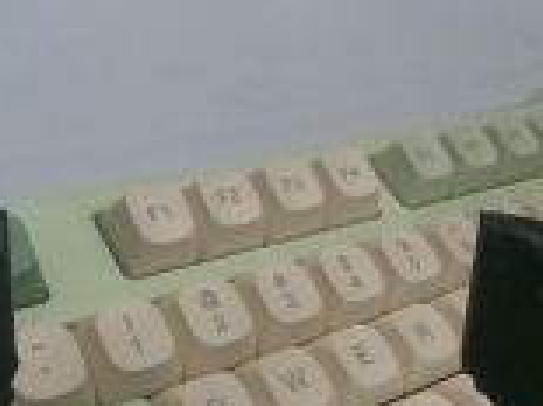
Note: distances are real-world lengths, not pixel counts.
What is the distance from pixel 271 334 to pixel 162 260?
0.028 m

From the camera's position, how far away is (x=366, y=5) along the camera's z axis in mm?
374

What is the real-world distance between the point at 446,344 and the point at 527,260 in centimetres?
8.2

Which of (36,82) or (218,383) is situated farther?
(36,82)

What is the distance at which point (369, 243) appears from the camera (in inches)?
7.43

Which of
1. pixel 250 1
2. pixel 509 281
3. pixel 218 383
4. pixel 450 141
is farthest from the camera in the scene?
pixel 250 1

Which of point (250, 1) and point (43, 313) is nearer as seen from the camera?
point (43, 313)

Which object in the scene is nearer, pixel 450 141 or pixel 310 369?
pixel 310 369

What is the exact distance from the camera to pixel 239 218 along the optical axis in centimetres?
17.5

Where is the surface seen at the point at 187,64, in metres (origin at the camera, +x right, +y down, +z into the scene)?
(-0.032, -0.052, 0.288)

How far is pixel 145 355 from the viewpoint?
0.141 metres

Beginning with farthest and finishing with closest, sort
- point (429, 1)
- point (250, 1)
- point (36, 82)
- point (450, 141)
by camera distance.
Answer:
point (429, 1), point (250, 1), point (36, 82), point (450, 141)

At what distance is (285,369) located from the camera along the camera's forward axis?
0.505ft

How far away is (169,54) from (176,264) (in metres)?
0.142

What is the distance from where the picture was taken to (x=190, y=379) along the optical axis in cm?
14.9

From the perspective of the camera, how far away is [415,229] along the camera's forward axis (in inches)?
7.86

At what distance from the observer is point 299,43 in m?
0.326

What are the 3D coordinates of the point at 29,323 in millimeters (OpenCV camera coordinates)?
(-48, 24, 145)

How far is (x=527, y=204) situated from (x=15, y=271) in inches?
5.63

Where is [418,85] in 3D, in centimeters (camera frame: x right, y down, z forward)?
(5.9, -4.8, 33.0)

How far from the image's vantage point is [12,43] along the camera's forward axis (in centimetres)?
26.4

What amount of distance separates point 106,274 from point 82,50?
13.7 centimetres

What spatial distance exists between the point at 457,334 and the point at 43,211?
98mm
